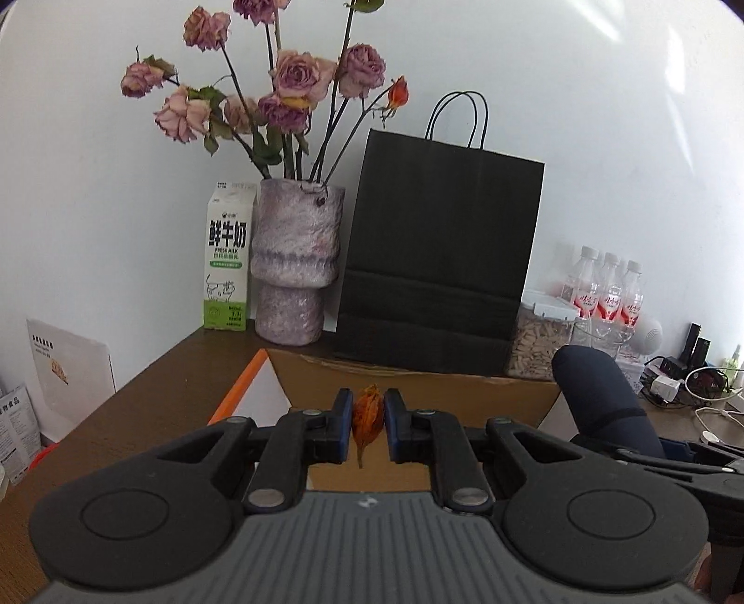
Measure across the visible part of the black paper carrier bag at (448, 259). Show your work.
Actual size ≈ 25.6 cm
Endpoints: (348, 242), (526, 273)
Apparent size = √((526 − 348)² + (273 − 242)²) = 181 px
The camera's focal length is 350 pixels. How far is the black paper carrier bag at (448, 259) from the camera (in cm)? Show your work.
Depth = focal length × actual size ÷ apparent size = 350 × 25.6 ÷ 181 = 49.5 cm
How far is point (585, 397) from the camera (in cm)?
18.6
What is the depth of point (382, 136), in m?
0.44
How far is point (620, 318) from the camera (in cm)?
53.9
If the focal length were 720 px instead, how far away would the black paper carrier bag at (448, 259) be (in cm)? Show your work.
Depth = focal length × actual size ÷ apparent size = 720 × 25.6 ÷ 181 = 101.8 cm
